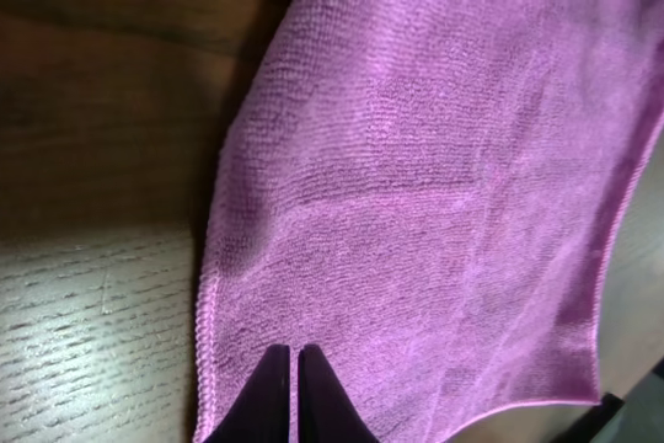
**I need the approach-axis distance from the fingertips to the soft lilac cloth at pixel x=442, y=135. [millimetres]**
About 80 millimetres.

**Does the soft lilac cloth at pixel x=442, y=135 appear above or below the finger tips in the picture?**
In the picture, the soft lilac cloth at pixel x=442, y=135 is above the finger tips.

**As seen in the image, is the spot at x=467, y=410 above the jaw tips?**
No.

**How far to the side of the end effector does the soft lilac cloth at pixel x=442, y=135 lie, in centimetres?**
Looks like 5.8 centimetres right.

